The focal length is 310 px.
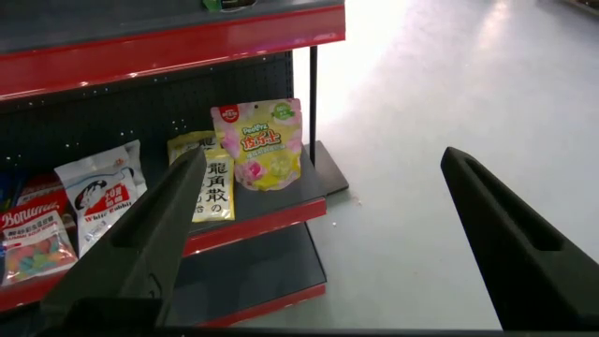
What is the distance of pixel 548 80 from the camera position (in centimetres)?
195.7

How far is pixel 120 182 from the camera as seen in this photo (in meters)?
0.68

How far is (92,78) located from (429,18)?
262.0cm

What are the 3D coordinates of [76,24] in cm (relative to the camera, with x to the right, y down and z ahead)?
(-24.8, -16.0, 34.3)

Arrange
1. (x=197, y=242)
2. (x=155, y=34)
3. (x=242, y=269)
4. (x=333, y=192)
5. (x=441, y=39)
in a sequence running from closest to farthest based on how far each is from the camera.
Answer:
(x=155, y=34) → (x=197, y=242) → (x=242, y=269) → (x=333, y=192) → (x=441, y=39)

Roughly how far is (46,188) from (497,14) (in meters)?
3.06

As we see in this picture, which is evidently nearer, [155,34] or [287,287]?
[155,34]

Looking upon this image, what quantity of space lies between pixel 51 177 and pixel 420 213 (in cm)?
128.9

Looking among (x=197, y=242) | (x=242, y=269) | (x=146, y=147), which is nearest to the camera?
(x=197, y=242)

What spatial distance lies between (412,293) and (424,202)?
41.9 cm

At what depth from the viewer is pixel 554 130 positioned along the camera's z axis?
5.527 feet

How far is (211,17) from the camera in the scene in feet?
1.15

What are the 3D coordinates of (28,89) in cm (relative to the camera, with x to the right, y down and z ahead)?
(-28.5, -8.2, 32.4)

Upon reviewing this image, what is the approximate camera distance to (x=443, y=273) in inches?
46.09

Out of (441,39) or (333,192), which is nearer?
(333,192)

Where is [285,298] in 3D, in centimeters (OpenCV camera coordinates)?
(-3.9, 43.1, 100.9)

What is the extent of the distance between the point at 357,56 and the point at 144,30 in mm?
1898

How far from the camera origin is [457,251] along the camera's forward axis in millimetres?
1225

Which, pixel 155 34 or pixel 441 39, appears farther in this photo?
pixel 441 39

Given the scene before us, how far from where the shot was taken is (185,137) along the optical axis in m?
0.81

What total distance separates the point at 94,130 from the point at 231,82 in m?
0.35

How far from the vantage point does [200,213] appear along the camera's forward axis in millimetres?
656

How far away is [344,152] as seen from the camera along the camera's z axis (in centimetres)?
154.5
